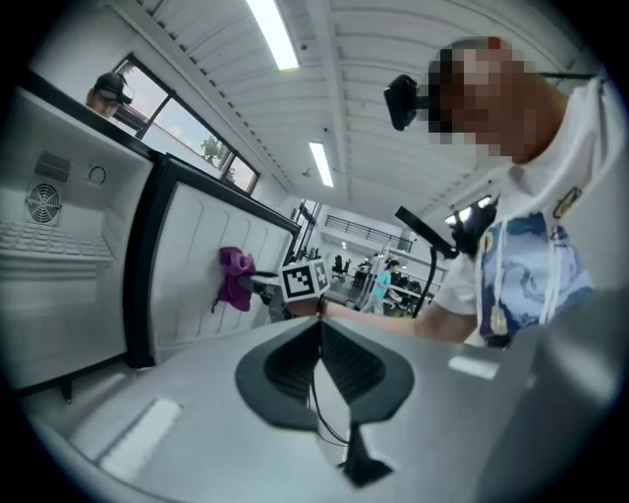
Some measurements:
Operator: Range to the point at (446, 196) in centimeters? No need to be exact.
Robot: about 204 centimetres
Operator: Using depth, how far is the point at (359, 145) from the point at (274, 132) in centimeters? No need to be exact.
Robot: about 147 centimetres
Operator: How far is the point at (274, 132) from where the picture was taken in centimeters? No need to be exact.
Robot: about 216 centimetres
